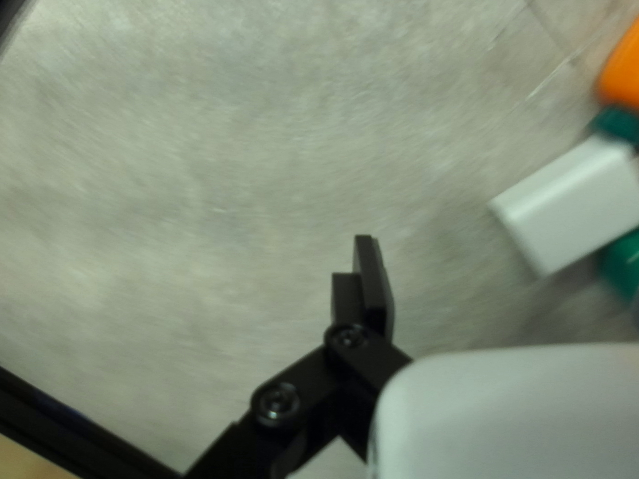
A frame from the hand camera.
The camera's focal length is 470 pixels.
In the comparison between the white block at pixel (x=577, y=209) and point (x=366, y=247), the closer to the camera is point (x=366, y=247).
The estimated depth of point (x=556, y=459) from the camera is 6.5 cm.
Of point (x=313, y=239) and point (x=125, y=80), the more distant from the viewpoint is point (x=313, y=239).
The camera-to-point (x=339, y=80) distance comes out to 20.0 cm.
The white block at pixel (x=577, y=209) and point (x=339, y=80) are 11.3 cm apart.
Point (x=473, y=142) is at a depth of 21.3 cm.
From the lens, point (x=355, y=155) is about 21.3 cm away.
